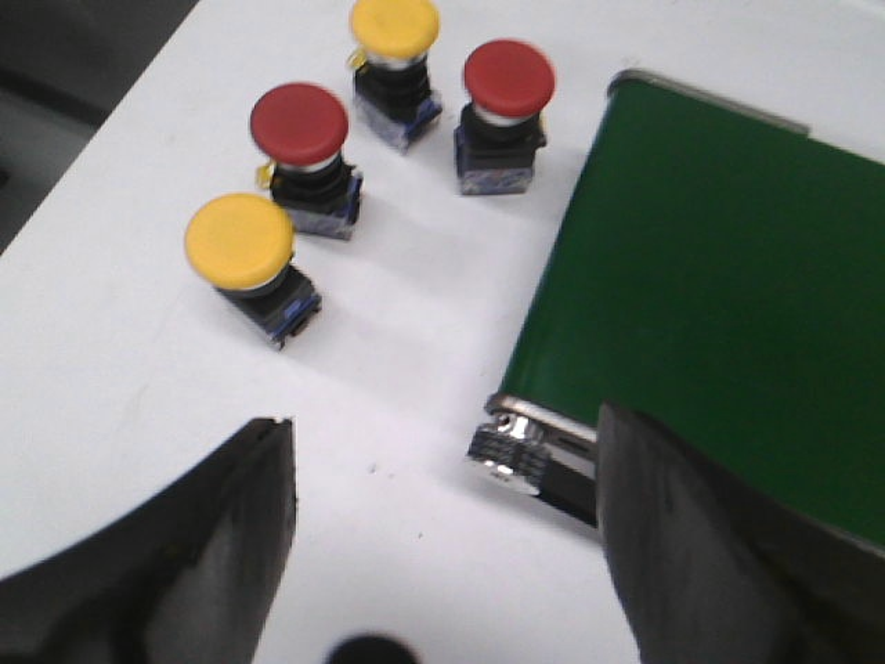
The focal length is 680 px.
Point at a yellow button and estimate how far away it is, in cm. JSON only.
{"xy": [238, 238], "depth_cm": 24.5}
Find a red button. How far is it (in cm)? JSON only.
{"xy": [299, 121], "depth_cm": 26.6}
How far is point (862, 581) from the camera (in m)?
0.068
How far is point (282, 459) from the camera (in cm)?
11.1
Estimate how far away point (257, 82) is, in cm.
36.3
